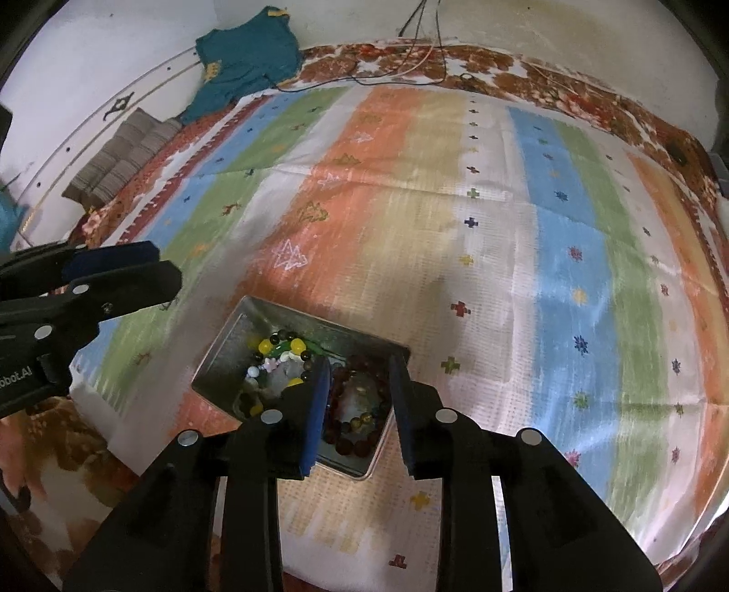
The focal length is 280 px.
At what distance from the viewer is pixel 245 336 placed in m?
0.219

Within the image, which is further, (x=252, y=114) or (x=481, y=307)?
(x=252, y=114)

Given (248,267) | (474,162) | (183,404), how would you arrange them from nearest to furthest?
(183,404) < (248,267) < (474,162)

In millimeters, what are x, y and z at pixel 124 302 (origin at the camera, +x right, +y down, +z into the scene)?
(-88, 2, 75)

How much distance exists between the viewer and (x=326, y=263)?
294mm

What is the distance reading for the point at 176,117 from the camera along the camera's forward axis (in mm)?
591

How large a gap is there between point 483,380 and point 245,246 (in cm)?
29.4

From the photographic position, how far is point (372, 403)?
0.211 meters

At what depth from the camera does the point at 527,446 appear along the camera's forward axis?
0.062m

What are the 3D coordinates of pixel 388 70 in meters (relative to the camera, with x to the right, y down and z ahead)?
(0.069, -0.633, 0.591)

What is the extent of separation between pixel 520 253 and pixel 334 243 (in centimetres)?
20.8

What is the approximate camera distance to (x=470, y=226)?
296 millimetres

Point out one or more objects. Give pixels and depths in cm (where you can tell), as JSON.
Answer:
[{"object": "dark red bead bracelet", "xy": [353, 428]}, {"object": "silver metal tin", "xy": [228, 337], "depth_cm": 19.9}]

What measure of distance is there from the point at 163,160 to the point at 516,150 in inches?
31.27

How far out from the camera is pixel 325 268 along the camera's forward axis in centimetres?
29.1

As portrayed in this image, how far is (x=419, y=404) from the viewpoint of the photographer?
8.8cm

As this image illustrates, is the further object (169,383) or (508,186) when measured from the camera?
(508,186)

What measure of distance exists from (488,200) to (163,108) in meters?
1.084
